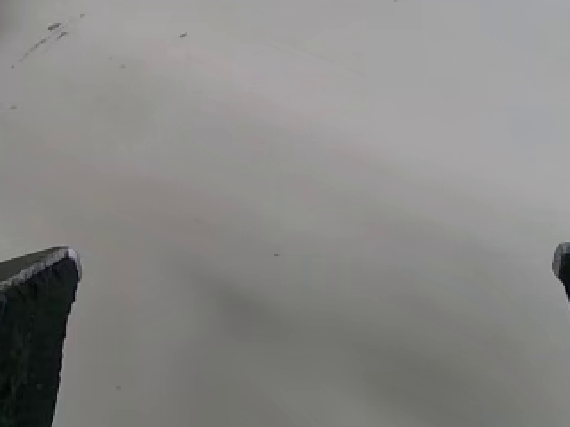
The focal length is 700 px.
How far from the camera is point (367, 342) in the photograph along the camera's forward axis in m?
0.14

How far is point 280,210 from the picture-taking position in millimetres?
163

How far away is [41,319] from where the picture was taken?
85 millimetres

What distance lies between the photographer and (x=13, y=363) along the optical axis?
75 mm

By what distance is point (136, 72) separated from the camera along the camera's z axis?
0.19 metres

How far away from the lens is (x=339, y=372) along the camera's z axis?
0.441 ft

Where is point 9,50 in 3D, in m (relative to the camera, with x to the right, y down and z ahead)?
(-0.078, -0.046, 0.195)

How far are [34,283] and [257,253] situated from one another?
0.08 metres

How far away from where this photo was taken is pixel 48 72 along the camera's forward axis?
7.50 inches

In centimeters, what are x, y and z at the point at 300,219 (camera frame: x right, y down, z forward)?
(0.3, 0.1, 16.2)

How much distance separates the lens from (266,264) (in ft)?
0.50

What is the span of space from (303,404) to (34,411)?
6.0cm

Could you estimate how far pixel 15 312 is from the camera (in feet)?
0.25

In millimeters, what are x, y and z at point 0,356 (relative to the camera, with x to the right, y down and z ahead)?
(-30, 15, 72)
